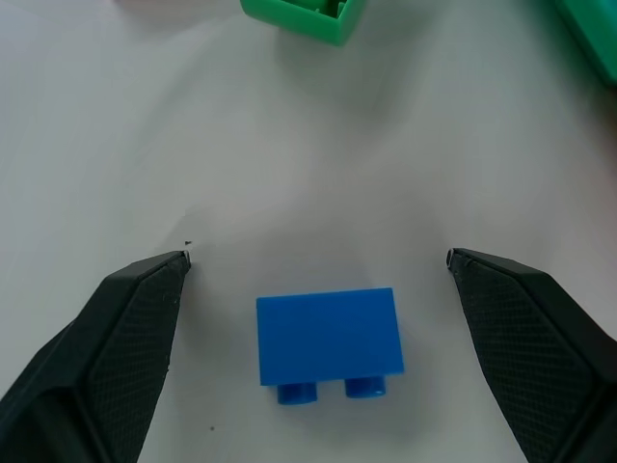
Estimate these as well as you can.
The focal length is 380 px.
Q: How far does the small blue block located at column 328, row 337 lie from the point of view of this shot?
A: 79 mm
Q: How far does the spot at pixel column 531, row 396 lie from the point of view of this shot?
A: 68 mm
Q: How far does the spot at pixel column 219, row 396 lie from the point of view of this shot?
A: 88 mm
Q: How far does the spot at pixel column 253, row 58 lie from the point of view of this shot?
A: 117 mm
